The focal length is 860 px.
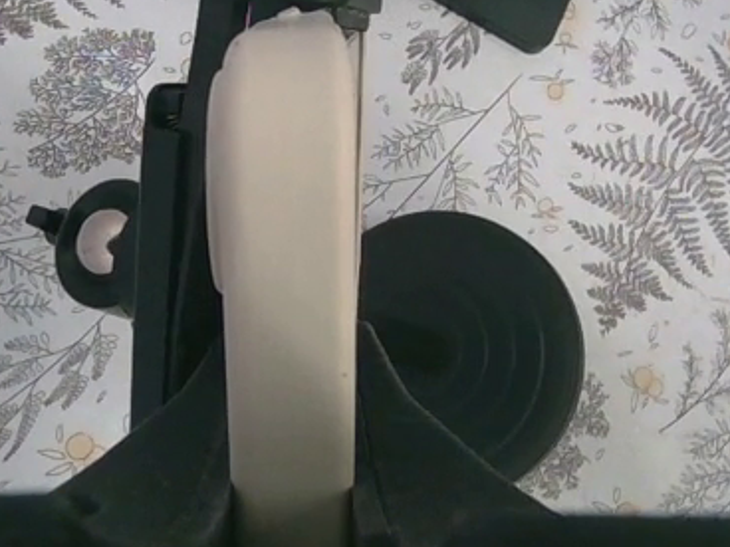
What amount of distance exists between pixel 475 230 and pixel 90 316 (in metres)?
0.161

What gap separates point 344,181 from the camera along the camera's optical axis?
7.5 cm

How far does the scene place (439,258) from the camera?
351 millimetres

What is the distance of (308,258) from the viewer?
0.249ft

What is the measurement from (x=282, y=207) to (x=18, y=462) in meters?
0.294

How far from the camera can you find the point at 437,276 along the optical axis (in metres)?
0.349

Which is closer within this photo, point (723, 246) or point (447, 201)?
point (447, 201)

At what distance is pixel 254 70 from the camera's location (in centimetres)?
7.5

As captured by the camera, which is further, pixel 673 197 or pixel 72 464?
pixel 673 197

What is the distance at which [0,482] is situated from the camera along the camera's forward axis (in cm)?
32.5

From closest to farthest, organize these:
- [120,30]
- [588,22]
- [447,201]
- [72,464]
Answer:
[72,464]
[120,30]
[447,201]
[588,22]

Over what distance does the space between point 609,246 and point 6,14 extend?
0.943ft

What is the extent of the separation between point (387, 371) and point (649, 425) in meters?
0.317

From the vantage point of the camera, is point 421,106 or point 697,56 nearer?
point 421,106

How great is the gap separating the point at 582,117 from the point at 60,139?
0.239m

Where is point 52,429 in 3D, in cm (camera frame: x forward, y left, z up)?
(33.2, 12.3, -6.1)

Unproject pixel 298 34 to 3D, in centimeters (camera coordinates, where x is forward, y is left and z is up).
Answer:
(7.7, 0.6, 2.2)

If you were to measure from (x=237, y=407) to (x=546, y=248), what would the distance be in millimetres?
331

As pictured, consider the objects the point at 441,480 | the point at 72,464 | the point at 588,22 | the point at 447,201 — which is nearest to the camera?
the point at 441,480

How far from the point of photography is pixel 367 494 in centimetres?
8.0

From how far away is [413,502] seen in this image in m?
0.077

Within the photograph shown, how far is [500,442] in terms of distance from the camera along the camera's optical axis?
338 millimetres

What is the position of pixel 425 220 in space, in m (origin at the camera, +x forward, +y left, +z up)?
(0.357, -0.024, 0.022)
